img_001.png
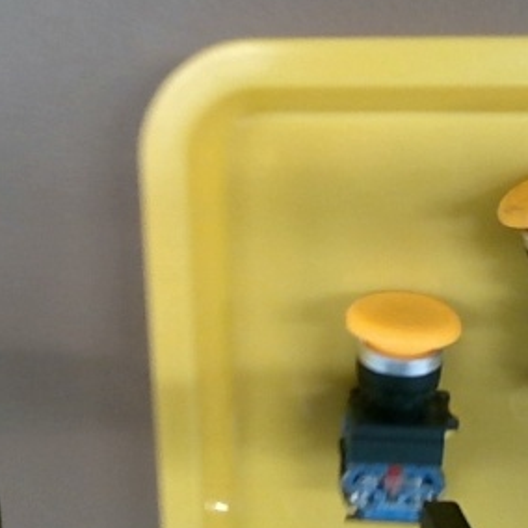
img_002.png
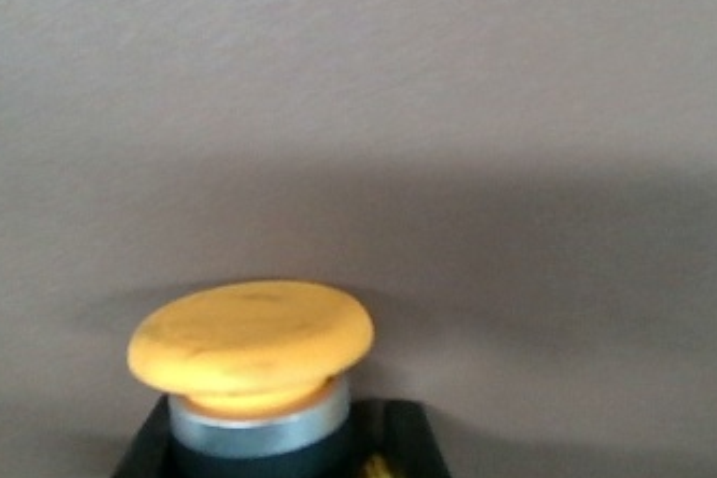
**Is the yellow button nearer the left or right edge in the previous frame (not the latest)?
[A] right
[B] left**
[A]

